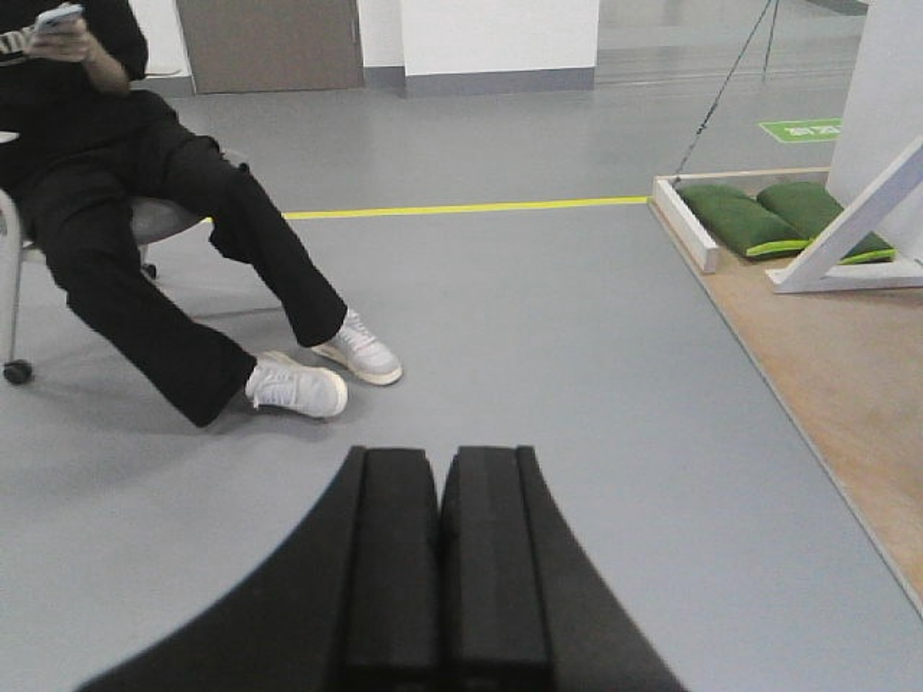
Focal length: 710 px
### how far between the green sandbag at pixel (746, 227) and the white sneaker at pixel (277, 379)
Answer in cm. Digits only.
132.6

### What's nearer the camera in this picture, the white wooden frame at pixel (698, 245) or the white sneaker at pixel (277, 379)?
white sneaker

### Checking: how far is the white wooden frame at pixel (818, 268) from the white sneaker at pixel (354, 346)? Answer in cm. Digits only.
115.7

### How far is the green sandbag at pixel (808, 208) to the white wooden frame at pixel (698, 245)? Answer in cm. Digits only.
38.3

